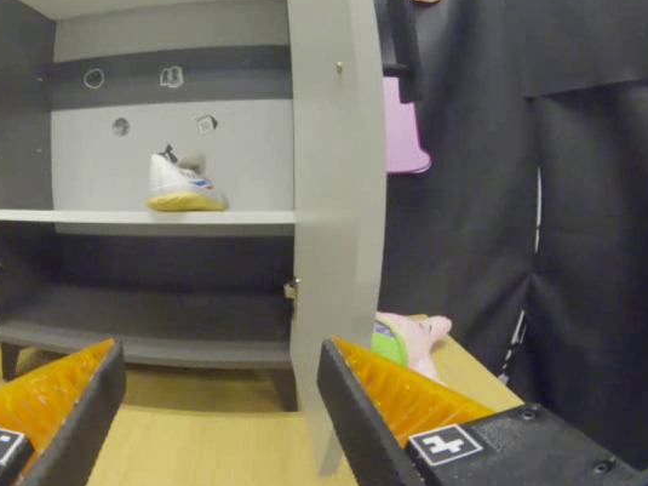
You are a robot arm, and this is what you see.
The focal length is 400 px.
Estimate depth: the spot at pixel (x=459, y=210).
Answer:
104.1 cm
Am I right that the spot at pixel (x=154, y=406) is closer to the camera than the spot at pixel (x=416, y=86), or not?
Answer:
No
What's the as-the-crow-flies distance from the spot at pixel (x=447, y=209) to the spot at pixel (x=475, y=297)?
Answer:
32.4 cm
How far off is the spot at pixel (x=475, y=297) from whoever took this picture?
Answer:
111.2 cm
